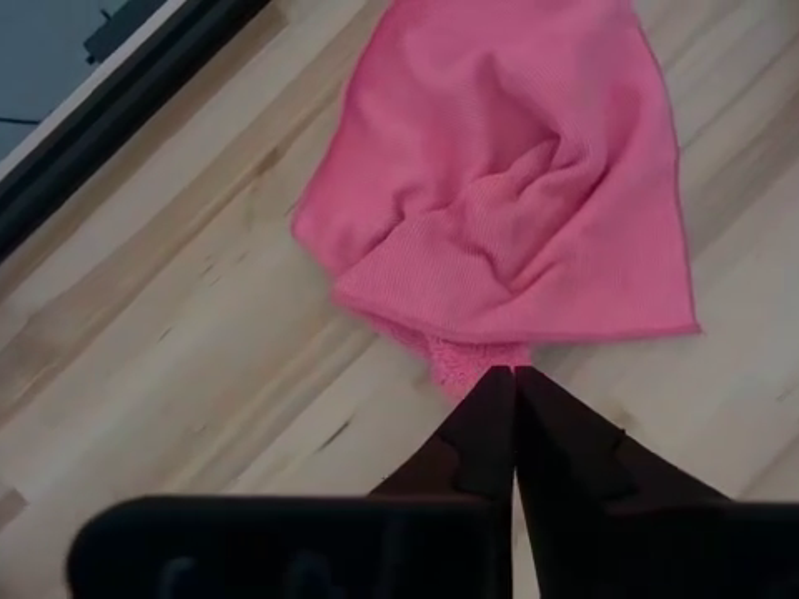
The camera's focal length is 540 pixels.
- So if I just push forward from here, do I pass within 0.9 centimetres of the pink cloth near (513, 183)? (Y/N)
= N
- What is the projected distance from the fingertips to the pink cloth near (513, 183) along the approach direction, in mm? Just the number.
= 193
